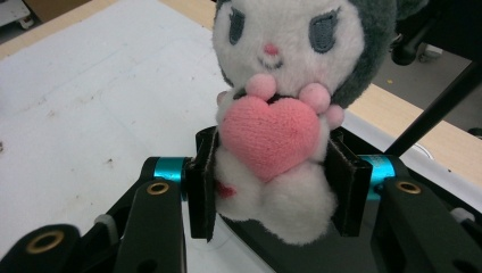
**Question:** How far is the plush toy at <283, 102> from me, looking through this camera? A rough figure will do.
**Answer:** about 0.07 m

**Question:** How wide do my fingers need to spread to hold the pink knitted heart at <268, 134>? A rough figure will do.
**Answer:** about 0.03 m

